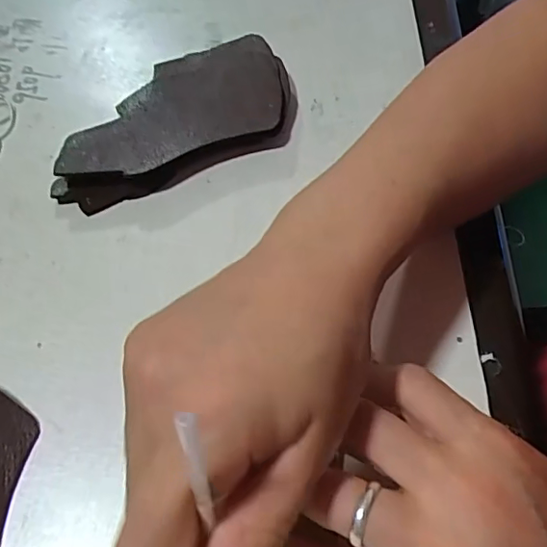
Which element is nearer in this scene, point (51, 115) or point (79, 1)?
point (51, 115)

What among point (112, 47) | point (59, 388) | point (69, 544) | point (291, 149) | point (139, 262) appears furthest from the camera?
point (112, 47)

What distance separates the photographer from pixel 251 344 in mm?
160

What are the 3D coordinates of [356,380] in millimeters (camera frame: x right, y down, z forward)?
(27, 35, 176)

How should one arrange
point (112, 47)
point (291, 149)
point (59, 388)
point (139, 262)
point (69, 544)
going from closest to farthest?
point (69, 544) < point (59, 388) < point (139, 262) < point (291, 149) < point (112, 47)

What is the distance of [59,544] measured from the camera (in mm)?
223

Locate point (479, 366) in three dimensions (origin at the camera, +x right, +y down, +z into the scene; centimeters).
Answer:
(9.9, 4.5, 26.1)

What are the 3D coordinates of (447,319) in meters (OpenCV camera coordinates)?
(0.088, 0.023, 0.275)

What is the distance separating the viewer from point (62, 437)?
24.6cm

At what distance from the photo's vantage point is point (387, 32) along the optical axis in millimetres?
408

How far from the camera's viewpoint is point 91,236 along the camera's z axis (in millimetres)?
309

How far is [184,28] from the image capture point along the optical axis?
0.423m

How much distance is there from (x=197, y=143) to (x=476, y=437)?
0.734ft

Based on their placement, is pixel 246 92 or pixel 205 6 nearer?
pixel 246 92

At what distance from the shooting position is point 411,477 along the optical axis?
17.9 centimetres

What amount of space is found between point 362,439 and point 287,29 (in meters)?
0.323

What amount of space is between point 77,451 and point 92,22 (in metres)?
0.342

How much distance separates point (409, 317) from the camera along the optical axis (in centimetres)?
27.4

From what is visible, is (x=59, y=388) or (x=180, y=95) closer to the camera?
(x=59, y=388)

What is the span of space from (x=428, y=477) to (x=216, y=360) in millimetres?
82

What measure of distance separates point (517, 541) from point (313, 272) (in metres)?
0.103

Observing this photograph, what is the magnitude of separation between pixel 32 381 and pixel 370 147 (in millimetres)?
192

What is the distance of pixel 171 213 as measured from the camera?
12.62 inches
